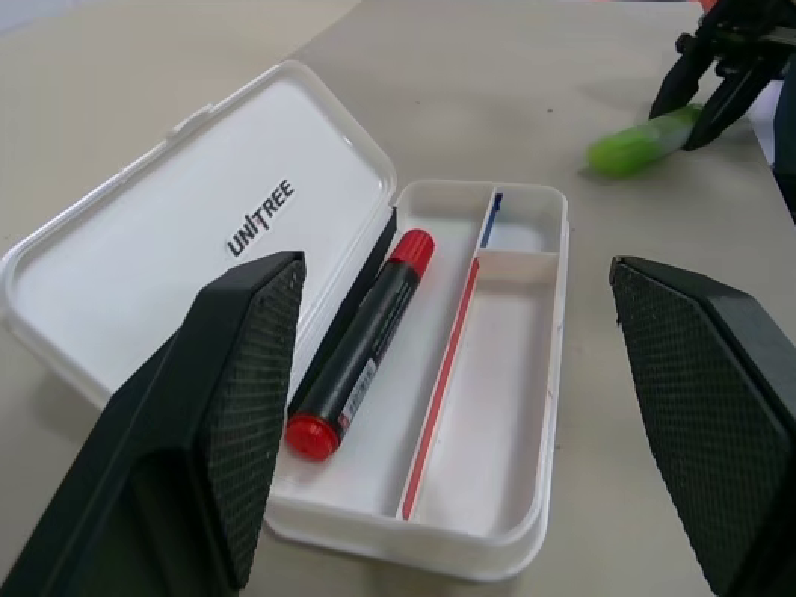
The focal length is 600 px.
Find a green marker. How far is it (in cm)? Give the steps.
Position in the image: (629, 150)
Edges: (640, 123), (654, 160)
Apparent size = √((654 − 640)² + (160 − 123)²) = 40 px
Actual size ≈ 2.4 cm
Depth = focal length × actual size / apparent size = 600 × 2.4 / 40 = 36.0 cm
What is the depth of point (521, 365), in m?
0.23
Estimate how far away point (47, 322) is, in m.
0.15
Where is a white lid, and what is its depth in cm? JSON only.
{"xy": [103, 283], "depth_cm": 16.8}
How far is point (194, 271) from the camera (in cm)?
19.4
